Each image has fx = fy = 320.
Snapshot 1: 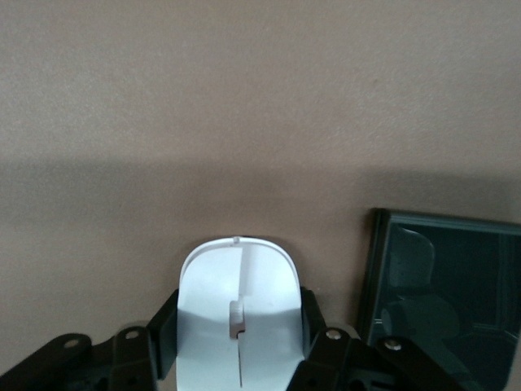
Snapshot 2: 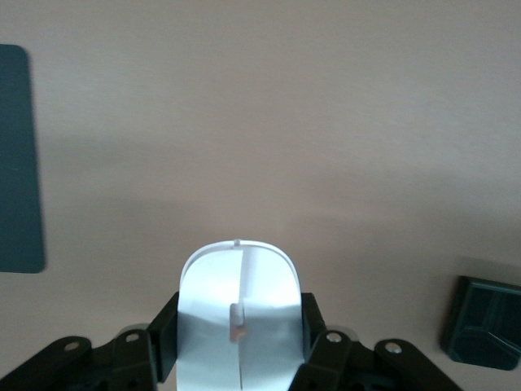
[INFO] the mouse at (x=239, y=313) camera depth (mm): 136
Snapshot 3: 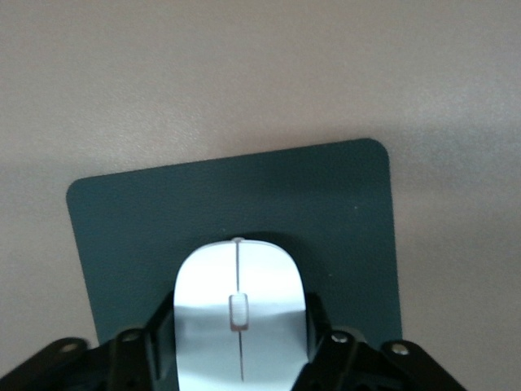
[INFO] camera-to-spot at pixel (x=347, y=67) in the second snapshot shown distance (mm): 269
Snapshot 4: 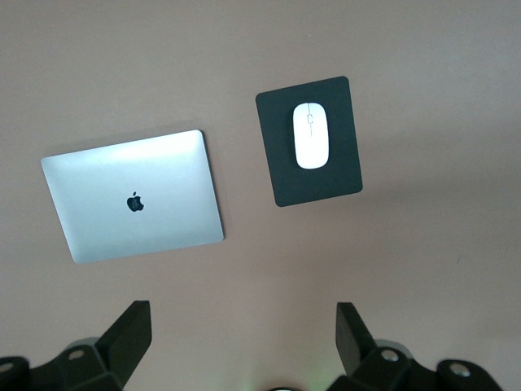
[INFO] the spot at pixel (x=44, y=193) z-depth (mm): 593
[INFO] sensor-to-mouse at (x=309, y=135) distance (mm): 536
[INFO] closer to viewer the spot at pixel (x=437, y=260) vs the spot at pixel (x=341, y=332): spot at pixel (x=341, y=332)
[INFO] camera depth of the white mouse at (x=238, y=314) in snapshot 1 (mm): 137
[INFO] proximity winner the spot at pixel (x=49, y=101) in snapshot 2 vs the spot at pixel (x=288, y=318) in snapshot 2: spot at pixel (x=288, y=318) in snapshot 2
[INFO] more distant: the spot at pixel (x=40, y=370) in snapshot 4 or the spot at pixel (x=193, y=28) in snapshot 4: spot at pixel (x=193, y=28) in snapshot 4
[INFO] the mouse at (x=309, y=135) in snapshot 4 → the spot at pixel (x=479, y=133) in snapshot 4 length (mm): 309
